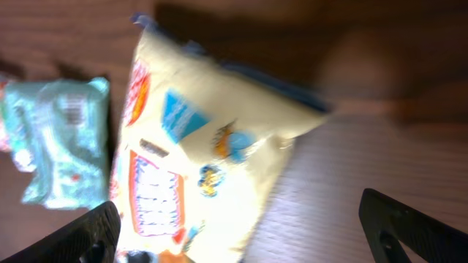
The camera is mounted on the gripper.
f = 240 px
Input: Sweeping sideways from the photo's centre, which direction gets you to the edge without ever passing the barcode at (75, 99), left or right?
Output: right
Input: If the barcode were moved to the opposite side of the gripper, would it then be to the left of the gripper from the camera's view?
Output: no
